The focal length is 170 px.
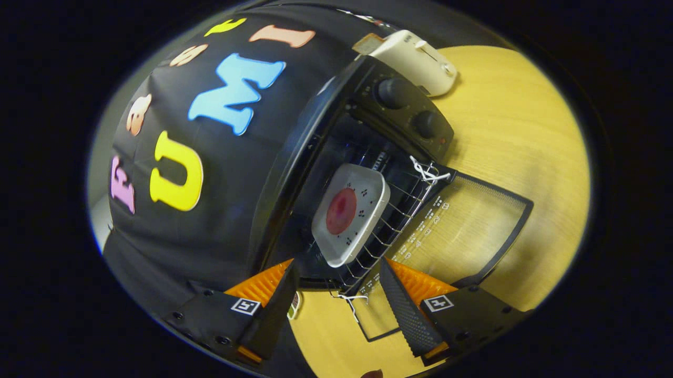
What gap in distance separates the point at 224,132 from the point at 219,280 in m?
0.780

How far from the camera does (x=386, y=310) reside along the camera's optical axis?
7.79 inches

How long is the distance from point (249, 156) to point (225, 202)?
216 mm

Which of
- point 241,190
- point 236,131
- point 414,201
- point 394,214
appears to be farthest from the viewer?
point 241,190

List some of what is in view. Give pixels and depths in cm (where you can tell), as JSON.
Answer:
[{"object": "white square plate", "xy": [351, 212], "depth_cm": 21.7}, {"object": "wire rack", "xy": [389, 231]}, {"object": "tabletop", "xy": [525, 131]}, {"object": "toaster oven", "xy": [368, 173]}, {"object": "white toaster", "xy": [415, 60]}]

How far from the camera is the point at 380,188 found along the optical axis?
0.599 feet

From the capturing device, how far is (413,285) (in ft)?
0.304

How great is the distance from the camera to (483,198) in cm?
15.5

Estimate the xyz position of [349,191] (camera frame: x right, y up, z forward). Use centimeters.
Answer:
(1.2, 0.7, 23.8)

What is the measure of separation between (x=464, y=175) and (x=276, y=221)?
202mm

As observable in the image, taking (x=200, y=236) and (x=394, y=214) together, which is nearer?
(x=394, y=214)

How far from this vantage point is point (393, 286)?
102 mm

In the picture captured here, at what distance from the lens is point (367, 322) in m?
0.208

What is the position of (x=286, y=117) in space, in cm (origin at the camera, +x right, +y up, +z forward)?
(-18.9, 31.6, 52.4)

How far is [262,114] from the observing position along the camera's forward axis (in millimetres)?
490

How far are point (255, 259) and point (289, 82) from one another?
2.104ft

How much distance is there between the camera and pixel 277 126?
1.725 ft

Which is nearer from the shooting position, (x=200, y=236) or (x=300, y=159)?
(x=300, y=159)
